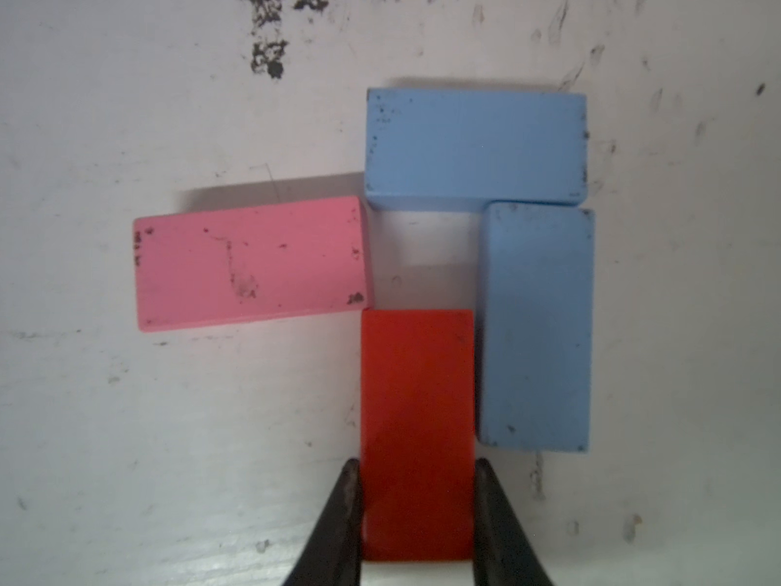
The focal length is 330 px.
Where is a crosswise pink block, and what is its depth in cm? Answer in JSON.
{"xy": [272, 260], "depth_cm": 8.7}
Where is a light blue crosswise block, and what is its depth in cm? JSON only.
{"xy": [461, 150], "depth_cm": 9.0}
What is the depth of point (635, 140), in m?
0.104
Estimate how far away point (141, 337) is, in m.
0.099
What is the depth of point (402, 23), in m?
0.105
